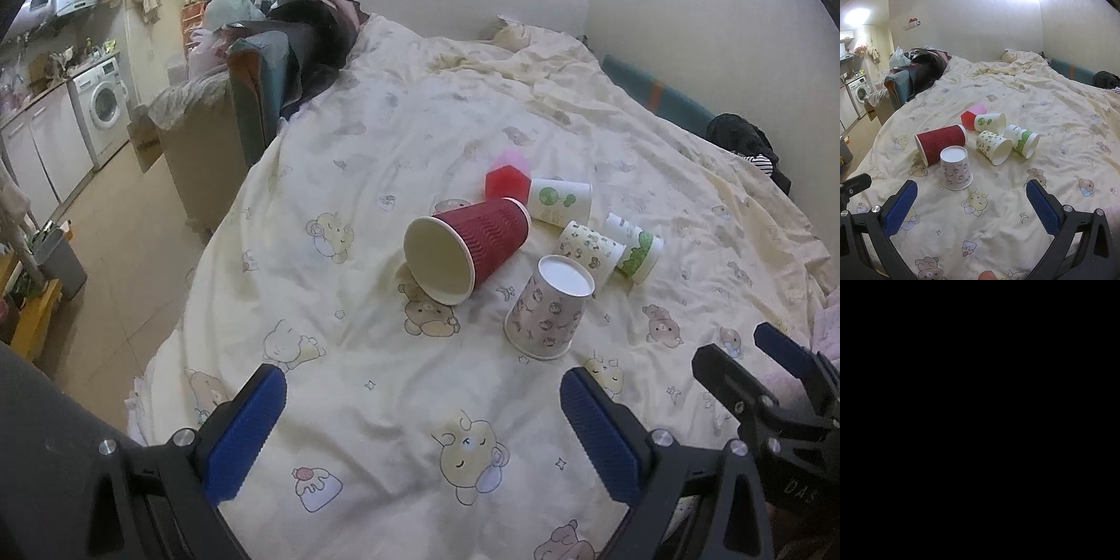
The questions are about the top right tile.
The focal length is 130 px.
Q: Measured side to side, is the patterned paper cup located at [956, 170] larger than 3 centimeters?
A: yes
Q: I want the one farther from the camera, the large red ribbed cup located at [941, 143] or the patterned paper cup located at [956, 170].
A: the large red ribbed cup
